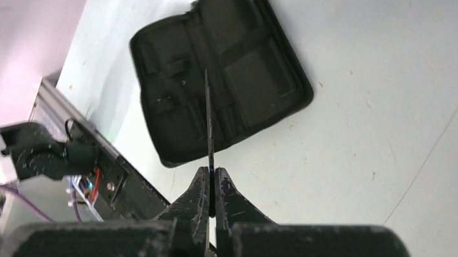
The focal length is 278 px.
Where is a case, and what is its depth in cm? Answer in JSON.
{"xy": [235, 58], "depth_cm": 35.9}
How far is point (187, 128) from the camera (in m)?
0.37
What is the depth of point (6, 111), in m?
0.67
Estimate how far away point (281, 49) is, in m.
0.32
